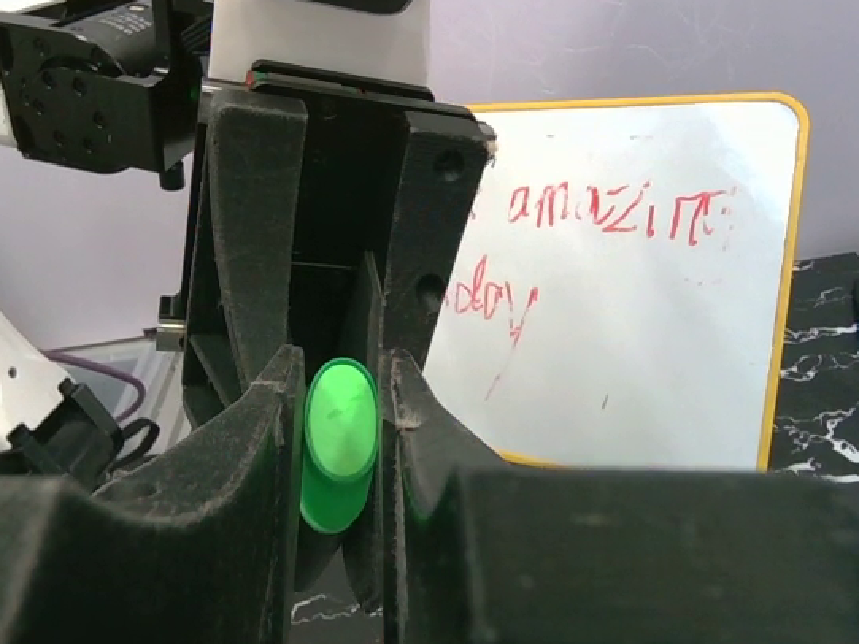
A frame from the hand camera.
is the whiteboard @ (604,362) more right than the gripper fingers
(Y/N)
Y
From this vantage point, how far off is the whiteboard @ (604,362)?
48.1 cm
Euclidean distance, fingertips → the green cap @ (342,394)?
1.6 cm
